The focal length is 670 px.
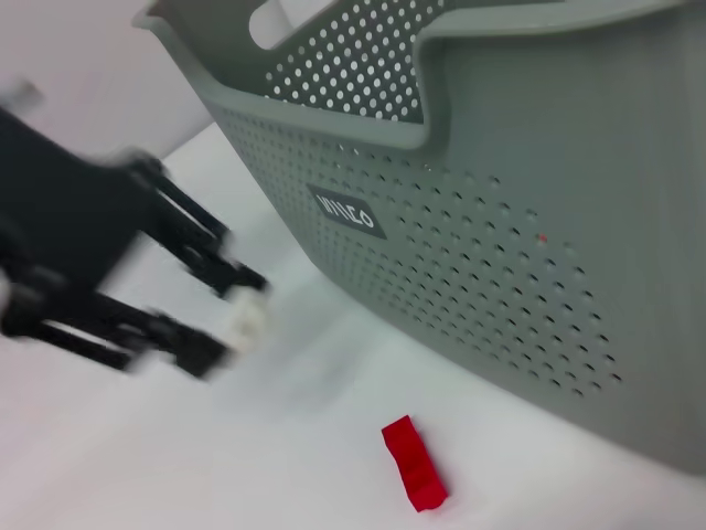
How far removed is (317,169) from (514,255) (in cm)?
11.1

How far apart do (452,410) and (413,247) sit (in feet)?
0.311

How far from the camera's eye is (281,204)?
1.321ft

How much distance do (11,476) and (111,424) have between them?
0.265 feet

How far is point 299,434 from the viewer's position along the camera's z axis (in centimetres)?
35.9

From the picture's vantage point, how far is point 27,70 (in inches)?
26.68

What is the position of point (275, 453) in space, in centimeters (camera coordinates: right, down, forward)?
(-4.5, 9.8, 35.8)

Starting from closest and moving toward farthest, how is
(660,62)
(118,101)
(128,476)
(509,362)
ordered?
1. (660,62)
2. (509,362)
3. (128,476)
4. (118,101)

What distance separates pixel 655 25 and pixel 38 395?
513 mm

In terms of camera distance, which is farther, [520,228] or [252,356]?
[252,356]

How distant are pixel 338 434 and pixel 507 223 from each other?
0.180 m

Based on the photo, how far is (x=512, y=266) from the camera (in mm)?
224

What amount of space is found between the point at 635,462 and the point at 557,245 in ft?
0.384

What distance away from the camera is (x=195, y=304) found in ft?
1.668

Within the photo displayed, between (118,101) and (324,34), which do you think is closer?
(324,34)

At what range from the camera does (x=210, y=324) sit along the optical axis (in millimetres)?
479

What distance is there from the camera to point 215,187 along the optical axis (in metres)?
0.655

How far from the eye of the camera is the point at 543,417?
298 millimetres

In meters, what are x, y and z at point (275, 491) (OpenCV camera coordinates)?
(-0.043, 0.112, 0.338)

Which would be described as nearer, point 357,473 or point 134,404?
point 357,473

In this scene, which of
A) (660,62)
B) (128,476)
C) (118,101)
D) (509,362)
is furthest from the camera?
(118,101)

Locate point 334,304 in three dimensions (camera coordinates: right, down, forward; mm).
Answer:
(-16, 23, 428)

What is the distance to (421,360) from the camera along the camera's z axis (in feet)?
1.172
